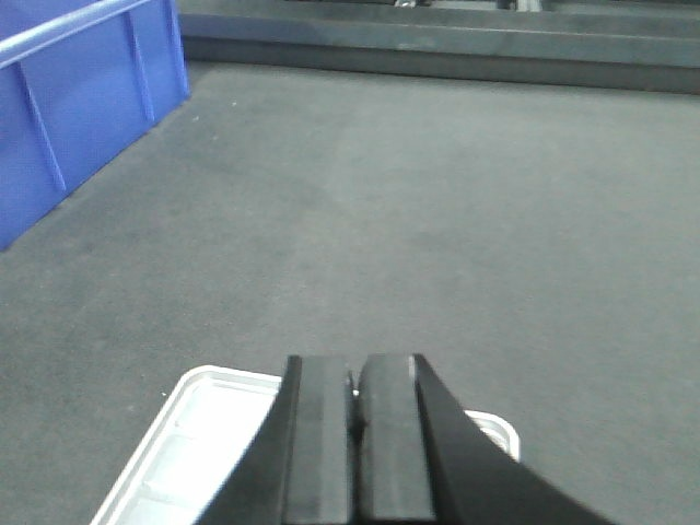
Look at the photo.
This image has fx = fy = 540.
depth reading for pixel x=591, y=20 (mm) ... 911
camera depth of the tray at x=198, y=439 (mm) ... 360
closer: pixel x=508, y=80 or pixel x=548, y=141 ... pixel x=548, y=141
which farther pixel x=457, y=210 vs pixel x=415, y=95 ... pixel x=415, y=95
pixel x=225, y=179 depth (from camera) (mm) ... 637
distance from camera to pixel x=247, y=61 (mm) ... 963
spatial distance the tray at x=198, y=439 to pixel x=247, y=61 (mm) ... 756
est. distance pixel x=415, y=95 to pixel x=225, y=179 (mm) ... 357
